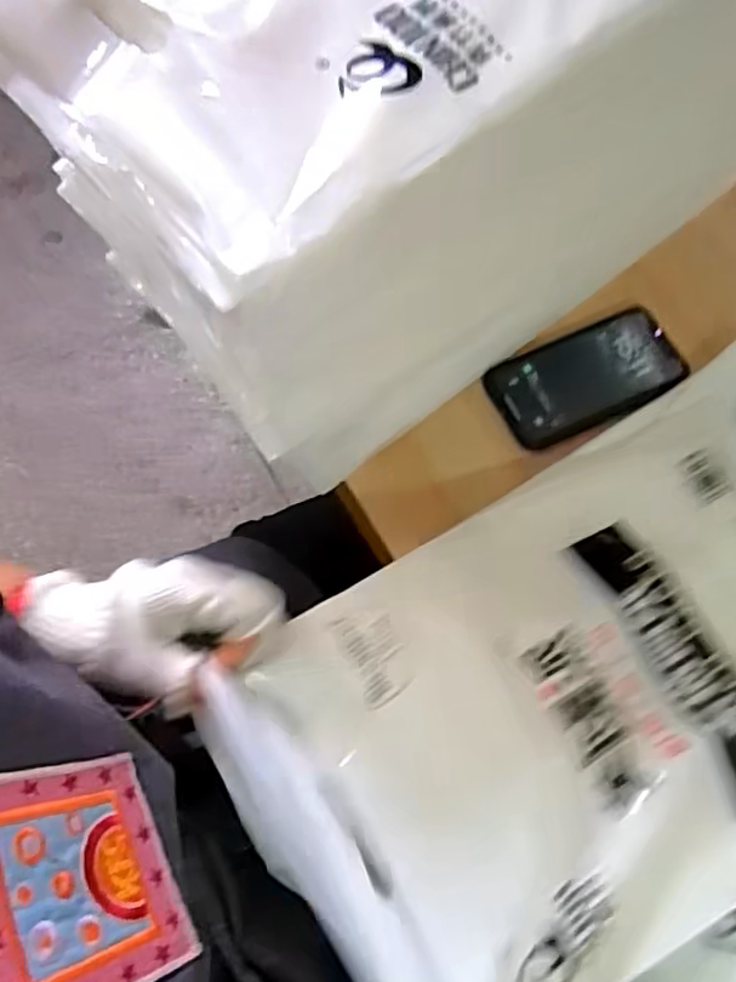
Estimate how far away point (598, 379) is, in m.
0.55
